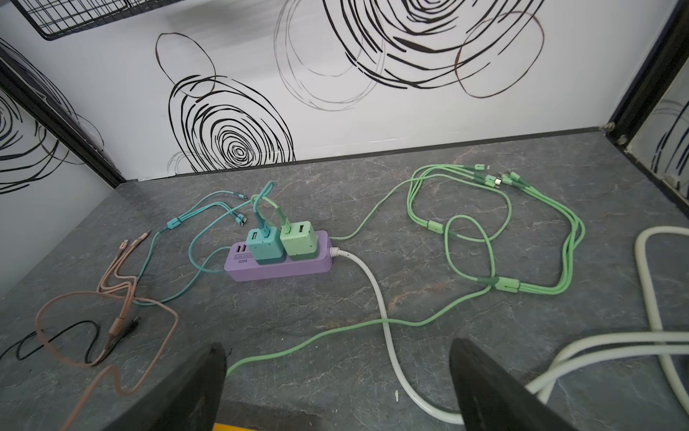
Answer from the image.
Which direction, right or left, would the purple power strip travel in this view if relocated farther from the gripper on the same side?
Answer: Left
In a left-right flipped copy of this image, is the purple power strip to the right or left of the gripper?
Answer: Right
